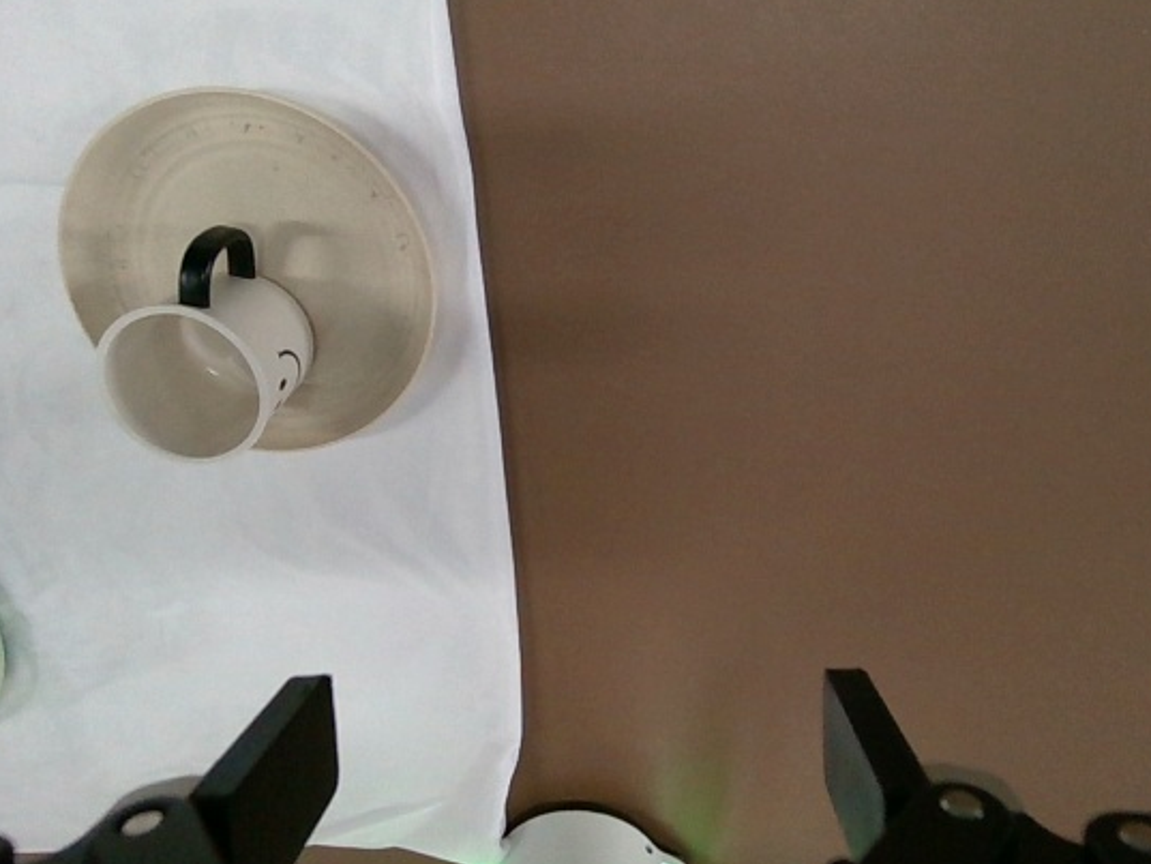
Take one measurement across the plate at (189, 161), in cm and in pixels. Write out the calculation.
Physical size ≈ 22.9 cm
Opposite edges: (84, 151), (422, 363)
Size in pixels = √((422 − 84)² + (363 − 151)²) = 399 px
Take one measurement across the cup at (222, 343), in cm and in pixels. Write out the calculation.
Physical size ≈ 11.7 cm
Opposite edges: (135, 434), (277, 288)
Size in pixels = √((277 − 135)² + (434 − 288)²) = 204 px
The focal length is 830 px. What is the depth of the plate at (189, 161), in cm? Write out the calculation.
Distance from the camera = focal length × physical size ÷ size in pixels = 830 × 22.9 ÷ 399 = 47.6 cm
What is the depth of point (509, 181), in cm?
50.0
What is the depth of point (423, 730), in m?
0.657
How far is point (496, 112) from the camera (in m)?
0.485
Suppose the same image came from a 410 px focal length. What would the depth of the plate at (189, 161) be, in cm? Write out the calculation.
Distance from the camera = focal length × physical size ÷ size in pixels = 410 × 22.9 ÷ 399 = 23.5 cm
